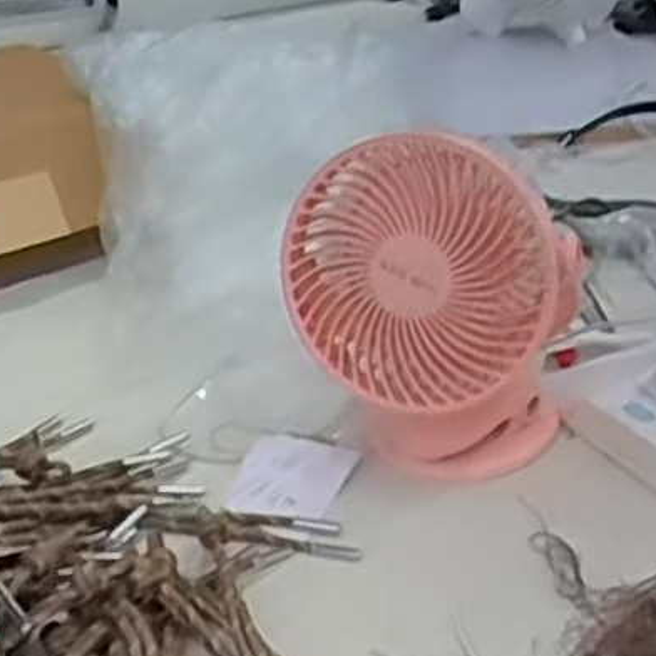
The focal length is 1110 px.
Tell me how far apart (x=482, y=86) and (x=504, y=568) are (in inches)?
38.75

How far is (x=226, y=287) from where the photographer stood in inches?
28.97

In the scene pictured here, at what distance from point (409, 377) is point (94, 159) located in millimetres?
357

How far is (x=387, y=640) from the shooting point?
1.703ft

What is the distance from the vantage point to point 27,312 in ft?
2.432

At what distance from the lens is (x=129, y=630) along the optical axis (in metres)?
0.487

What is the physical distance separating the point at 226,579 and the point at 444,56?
42.20 inches

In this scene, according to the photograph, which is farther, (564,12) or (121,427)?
(564,12)

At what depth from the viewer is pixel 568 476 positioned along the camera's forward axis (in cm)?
64.6

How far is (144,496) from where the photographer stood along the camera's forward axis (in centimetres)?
58.5

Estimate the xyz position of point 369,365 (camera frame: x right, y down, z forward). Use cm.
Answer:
(2.1, 1.9, 57.8)

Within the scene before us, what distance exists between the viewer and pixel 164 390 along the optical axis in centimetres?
68.1

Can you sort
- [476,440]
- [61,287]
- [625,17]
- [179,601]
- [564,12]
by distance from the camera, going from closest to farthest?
[179,601] < [476,440] < [61,287] < [564,12] < [625,17]

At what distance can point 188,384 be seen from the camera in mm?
680

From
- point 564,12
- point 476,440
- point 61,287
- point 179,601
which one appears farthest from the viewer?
point 564,12

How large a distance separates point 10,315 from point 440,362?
0.323 metres

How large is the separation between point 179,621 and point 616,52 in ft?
3.519

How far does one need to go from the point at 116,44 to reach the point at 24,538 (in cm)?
43.7

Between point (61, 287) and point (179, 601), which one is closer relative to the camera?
point (179, 601)

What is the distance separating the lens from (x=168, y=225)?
0.760m

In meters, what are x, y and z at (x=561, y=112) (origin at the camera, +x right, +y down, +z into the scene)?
(0.292, -0.269, 1.374)

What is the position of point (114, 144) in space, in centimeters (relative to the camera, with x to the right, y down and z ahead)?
(-15.1, -13.0, 78.1)
